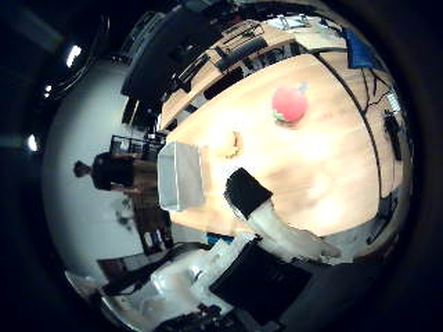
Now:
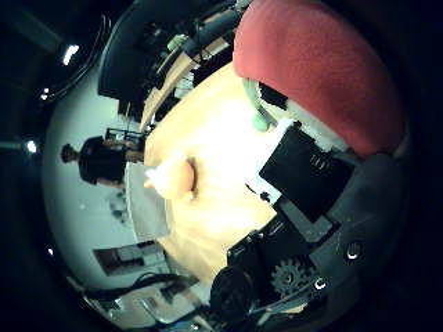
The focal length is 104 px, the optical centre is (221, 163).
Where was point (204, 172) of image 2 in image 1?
[241, 134]
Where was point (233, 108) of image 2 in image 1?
[255, 100]
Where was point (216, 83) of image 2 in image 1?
[240, 88]
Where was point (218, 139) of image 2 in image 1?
[248, 115]
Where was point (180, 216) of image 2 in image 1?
[220, 175]
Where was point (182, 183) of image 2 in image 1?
[231, 138]
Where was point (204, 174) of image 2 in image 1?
[242, 136]
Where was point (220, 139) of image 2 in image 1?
[250, 115]
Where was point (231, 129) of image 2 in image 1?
[256, 109]
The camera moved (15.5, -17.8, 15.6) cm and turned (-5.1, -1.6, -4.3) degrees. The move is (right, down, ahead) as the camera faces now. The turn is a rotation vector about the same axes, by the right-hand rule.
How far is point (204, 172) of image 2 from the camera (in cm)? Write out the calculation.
In image 1: (241, 134)
Lens distortion: small
Without the rotation = (241, 134) rotated by (5.1, 1.6, 4.3) degrees = (247, 125)
Shift in y = 125 - 172 = -47 px
Pixels from centre = 125 - 163 = -38 px
Depth = (focal length × move down - pixels from centre × move ahead) / shift = (104 × (-17.8) - (-38) × 15.6) / (-47) = (-1851.2 - (-592.8)) / (-47) = -1258.4 / (-47) = 26.8 cm
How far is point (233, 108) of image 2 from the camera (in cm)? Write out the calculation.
In image 1: (255, 100)
Lens distortion: too large to triangulate
Depth by eye ≈ 22.1 cm
